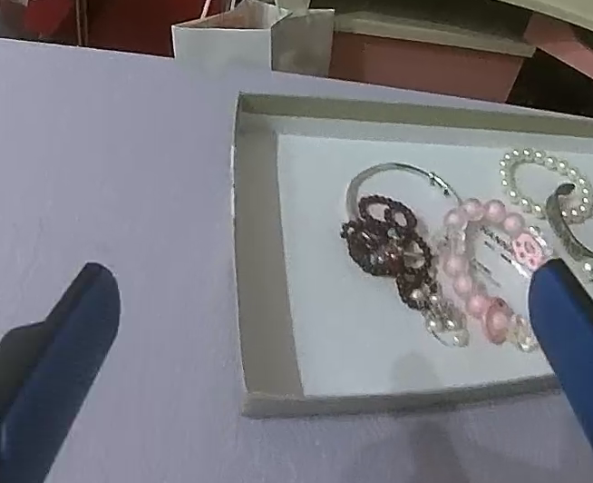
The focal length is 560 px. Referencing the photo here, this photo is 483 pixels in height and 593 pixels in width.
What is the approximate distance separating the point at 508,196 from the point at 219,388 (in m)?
0.214

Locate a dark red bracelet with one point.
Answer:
[386, 243]

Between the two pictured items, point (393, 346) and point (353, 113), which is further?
point (353, 113)

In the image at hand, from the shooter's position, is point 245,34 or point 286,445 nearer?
point 286,445

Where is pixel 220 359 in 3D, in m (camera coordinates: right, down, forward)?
(-0.033, 0.053, 0.240)

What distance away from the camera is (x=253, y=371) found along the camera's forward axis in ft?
0.773

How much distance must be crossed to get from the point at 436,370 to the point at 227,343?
96 millimetres

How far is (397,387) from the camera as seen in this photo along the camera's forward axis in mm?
243

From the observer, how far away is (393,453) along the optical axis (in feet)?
0.730

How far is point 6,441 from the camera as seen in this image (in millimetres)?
71

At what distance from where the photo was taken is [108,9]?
2.000ft

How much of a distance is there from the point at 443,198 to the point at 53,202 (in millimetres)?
222

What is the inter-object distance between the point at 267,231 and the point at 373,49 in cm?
49.6

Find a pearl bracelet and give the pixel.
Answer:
(546, 182)

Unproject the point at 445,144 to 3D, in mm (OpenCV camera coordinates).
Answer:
(99, -62, 356)

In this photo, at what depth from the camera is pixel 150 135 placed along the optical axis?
32.2 cm

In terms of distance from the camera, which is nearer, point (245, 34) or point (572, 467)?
point (572, 467)

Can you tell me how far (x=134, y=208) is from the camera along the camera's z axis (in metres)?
0.286

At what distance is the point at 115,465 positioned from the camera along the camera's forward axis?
20.2 cm
